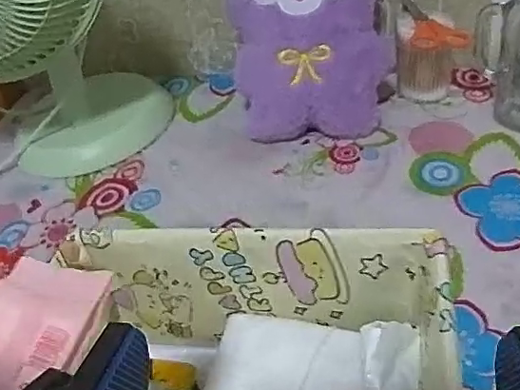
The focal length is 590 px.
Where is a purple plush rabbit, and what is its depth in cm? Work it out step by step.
Pixel: (307, 26)
Endpoints: (236, 31), (379, 11)
Apparent size = sqrt((379 - 236)**2 + (31 - 11)**2) = 144 px
Real size ~ 12.7 cm
Distance from the camera = focal length * real size / apparent size = 590 * 12.7 / 144 = 52.0 cm
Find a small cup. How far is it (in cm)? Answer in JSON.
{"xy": [426, 64], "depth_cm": 52.8}
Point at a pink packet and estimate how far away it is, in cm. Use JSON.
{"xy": [22, 340], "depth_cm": 13.7}
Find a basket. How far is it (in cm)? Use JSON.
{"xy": [269, 263], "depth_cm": 28.7}
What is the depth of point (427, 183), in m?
0.456
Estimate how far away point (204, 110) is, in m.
0.577
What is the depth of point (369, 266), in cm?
28.2
